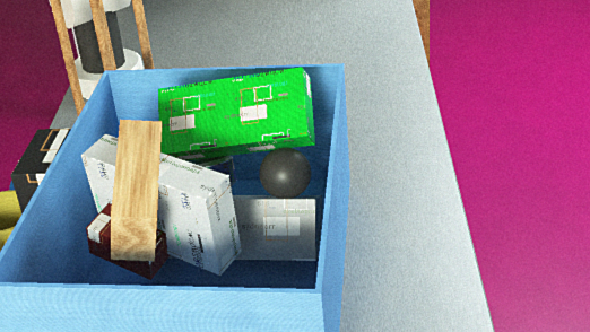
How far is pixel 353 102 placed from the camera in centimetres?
130.6

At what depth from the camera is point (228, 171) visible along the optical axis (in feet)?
3.241

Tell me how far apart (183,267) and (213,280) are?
45 mm

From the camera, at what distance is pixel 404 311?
93.9cm

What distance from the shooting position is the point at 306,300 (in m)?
0.726

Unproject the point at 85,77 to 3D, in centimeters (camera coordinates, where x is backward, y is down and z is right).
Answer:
(-136.6, -14.1, -33.4)

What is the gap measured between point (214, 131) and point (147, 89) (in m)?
0.163

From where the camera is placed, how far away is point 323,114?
1.085 metres

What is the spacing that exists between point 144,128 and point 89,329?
0.218 meters

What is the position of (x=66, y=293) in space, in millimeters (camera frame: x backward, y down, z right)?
(-750, 111, -199)

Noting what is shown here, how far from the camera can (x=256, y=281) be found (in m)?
0.987

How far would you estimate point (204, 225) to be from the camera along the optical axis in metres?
0.839

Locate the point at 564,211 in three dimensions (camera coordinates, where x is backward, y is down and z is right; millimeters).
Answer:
(-2023, 101, 603)

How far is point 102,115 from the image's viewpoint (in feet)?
3.471

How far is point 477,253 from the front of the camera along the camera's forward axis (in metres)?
1.925
